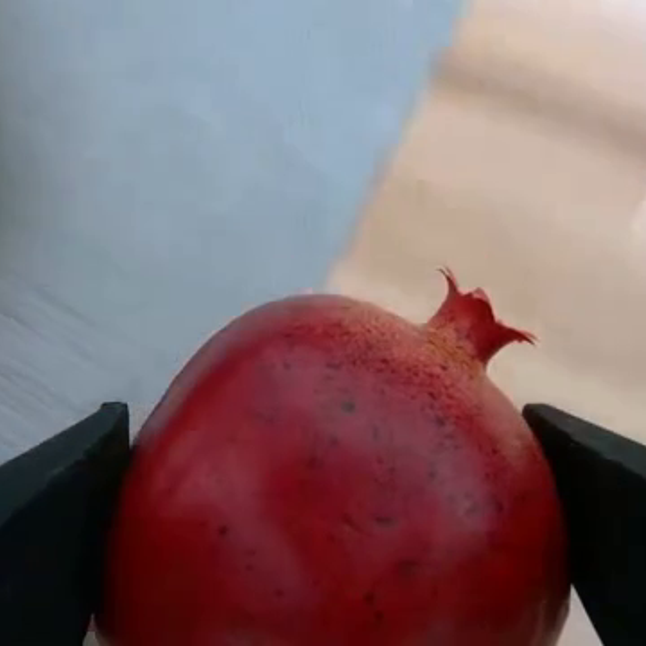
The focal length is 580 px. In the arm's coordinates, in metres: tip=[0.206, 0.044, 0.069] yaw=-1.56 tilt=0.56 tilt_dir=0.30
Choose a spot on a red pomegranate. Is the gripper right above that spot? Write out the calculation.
Red pomegranate: at (336, 476)
Where the gripper would land: (338, 425)
Error right in the image ~ 0.003 m
Error up in the image ~ -0.007 m
Image right, in the arm's axes = (cos(yaw), sin(yaw)) = (cos(-1.56), sin(-1.56)) = (0.011, -1.000)
Image up, in the arm's axes = (-sin(yaw), cos(yaw)) = (1.000, 0.011)
Move = error right * image right + error up * image up = 0.003 * (0.011, -1.000) + (-0.007) * (1.000, 0.011) = (-0.007, -0.003) m
New position = tip + move = (0.206, 0.044) + (-0.007, -0.003) = (0.199, 0.041) m
Length of the move = sqrt((-0.007)**2 + (-0.003)**2) = 0.008 m
Lined up (within 0.02 m)? 0.008 < 0.02, so yes
